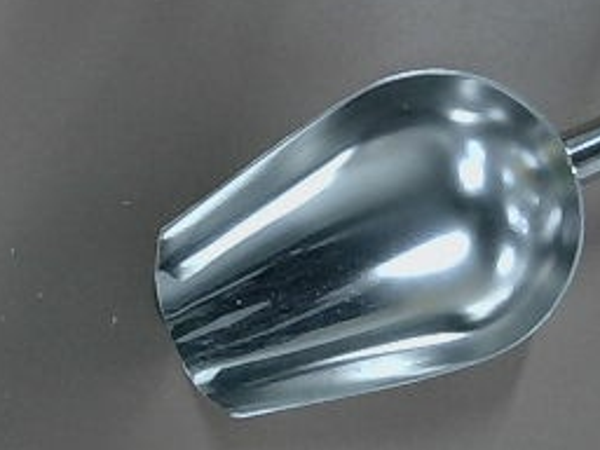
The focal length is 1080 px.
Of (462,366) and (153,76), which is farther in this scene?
(153,76)

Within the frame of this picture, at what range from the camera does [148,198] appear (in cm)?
39.2

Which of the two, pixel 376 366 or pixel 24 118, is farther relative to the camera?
pixel 24 118

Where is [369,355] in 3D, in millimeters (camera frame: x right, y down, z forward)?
(23, 43, 359)

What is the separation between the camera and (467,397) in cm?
37.9

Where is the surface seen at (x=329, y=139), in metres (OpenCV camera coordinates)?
(0.010, -0.028, 0.363)

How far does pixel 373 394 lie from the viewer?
0.379 metres

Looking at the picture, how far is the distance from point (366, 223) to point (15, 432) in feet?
0.467

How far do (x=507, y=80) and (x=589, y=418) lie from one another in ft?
0.413

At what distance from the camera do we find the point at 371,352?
35.9 cm

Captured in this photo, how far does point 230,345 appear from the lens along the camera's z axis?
0.369 m

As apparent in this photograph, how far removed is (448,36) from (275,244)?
105 mm

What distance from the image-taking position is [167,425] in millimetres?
378

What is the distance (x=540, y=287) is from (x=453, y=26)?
0.110m

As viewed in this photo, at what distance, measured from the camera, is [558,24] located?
0.402 metres

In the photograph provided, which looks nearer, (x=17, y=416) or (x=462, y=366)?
(x=462, y=366)

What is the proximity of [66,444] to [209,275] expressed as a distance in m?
0.078

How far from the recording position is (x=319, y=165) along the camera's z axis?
364mm

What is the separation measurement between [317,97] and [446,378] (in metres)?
0.112

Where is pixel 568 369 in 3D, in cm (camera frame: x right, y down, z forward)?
(9.5, 5.1, 38.0)

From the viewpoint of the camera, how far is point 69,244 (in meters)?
0.389
